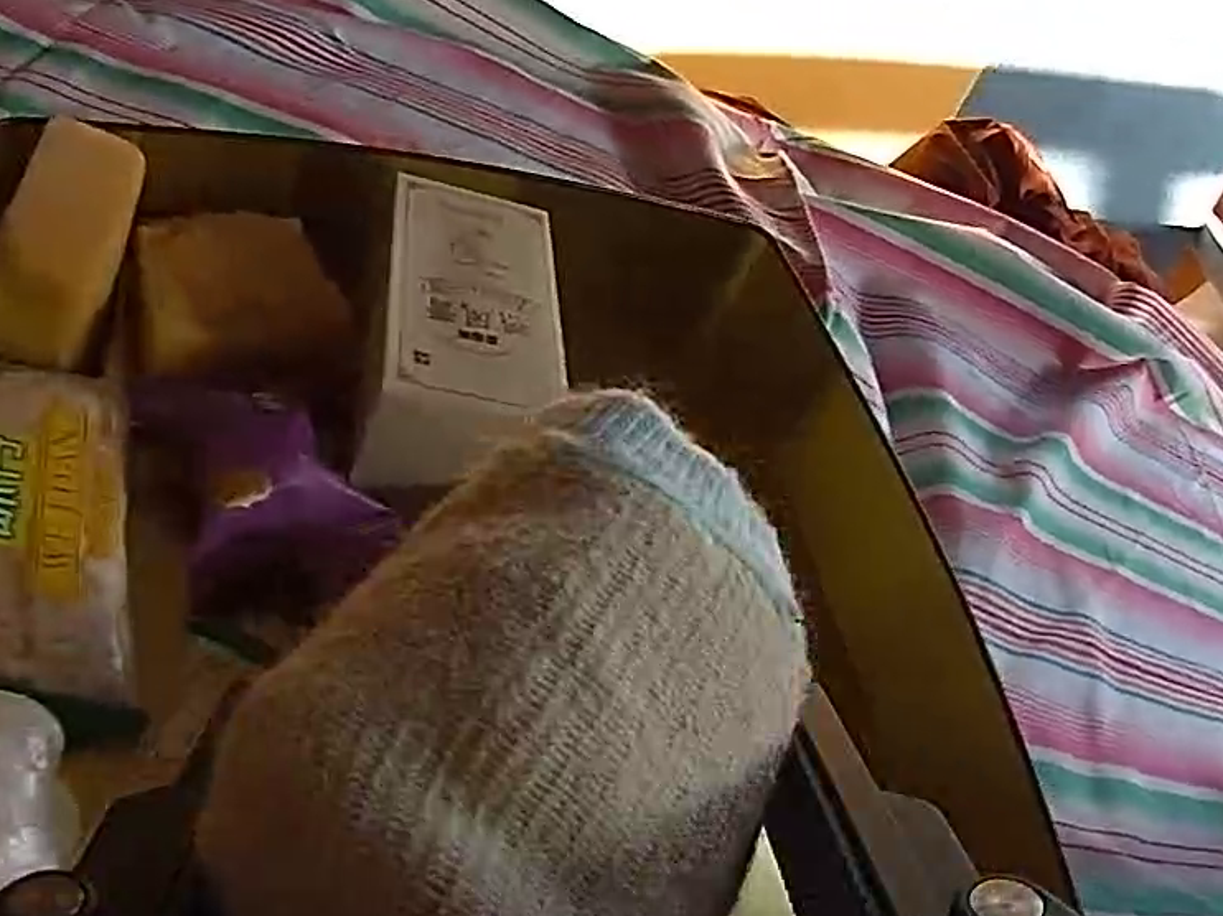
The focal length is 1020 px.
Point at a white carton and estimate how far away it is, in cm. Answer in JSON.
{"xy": [472, 322], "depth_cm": 27.5}
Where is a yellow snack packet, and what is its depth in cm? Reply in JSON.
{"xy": [35, 552], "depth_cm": 20.9}
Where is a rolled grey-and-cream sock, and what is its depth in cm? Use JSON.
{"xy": [513, 750], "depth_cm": 8.9}
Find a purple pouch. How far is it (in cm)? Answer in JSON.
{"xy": [282, 503], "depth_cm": 24.1}
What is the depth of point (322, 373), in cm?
27.5
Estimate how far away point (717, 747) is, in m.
0.101
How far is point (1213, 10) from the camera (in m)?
0.878
